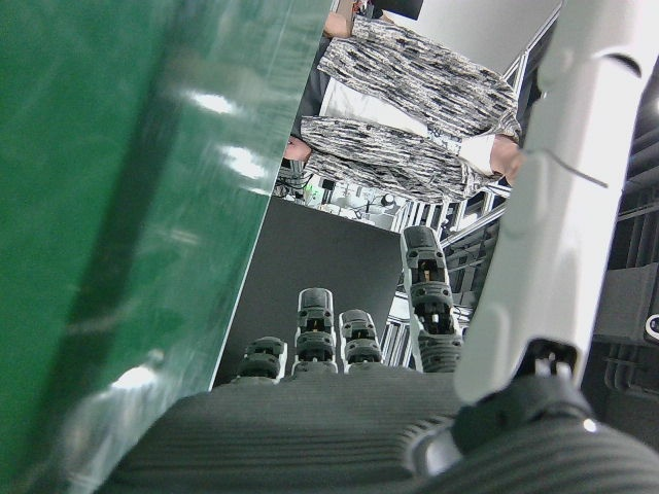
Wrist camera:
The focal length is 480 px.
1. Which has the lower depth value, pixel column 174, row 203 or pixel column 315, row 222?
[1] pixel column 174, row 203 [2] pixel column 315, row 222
1
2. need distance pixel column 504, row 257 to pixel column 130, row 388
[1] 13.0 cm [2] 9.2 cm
2
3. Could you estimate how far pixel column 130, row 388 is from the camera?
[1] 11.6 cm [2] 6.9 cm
1
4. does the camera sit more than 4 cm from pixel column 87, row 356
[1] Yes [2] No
1
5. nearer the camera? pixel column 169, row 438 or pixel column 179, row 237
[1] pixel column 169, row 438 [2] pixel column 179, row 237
1
